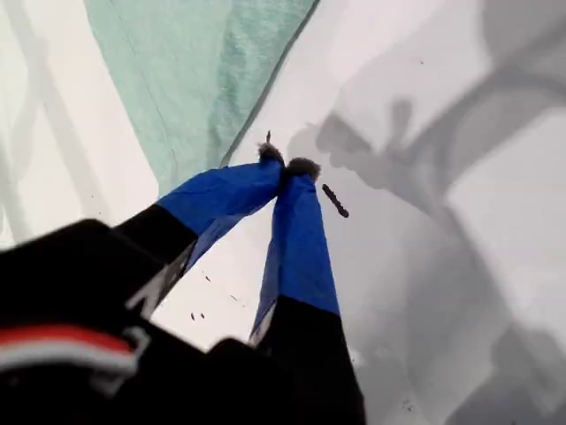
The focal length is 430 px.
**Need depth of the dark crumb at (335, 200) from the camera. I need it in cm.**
17.3cm

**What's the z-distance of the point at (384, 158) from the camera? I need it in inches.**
6.0in

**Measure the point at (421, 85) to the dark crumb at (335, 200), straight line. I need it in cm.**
5.5cm

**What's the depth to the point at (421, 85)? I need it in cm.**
13.7cm

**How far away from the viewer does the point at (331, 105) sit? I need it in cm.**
16.2cm

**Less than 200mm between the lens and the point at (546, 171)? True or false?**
true

